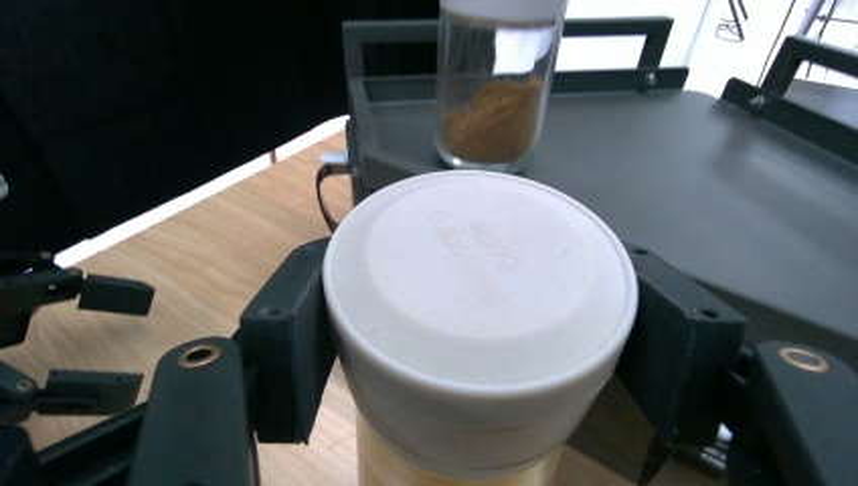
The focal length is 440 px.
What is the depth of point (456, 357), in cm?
6.4
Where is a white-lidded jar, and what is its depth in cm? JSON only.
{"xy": [498, 35], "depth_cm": 16.9}
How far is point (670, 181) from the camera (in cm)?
22.1
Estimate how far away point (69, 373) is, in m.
0.190
